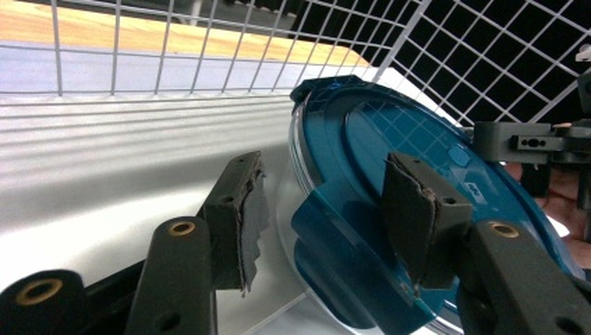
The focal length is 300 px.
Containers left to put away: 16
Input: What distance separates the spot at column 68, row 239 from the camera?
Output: About 0.119 m
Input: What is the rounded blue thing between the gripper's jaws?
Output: It looks like a blue lid with a clip on its side, on a container.
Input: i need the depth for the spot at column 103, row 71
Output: About 0.196 m
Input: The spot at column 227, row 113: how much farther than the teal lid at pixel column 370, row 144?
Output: About 0.089 m
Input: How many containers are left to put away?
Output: There are 16 containers left to put away.
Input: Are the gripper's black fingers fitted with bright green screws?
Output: No, the round fittings on the black fingers are brass-coloured.
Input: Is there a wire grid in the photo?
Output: Yes, there is.
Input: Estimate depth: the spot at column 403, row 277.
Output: About 0.079 m
